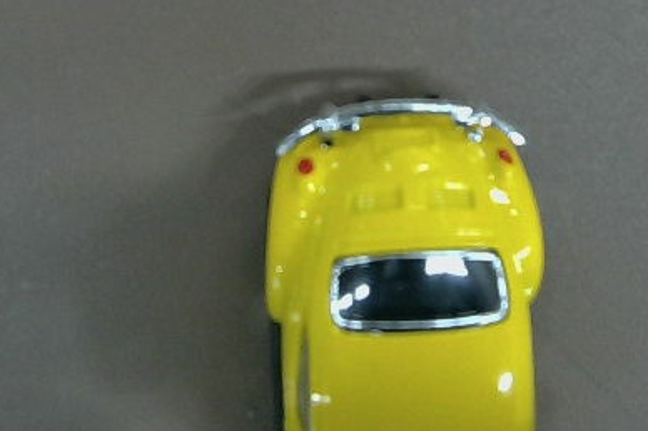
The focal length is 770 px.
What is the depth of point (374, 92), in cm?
14.0
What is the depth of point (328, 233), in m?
0.12
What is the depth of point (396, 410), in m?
0.11
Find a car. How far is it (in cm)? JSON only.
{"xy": [405, 248], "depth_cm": 11.7}
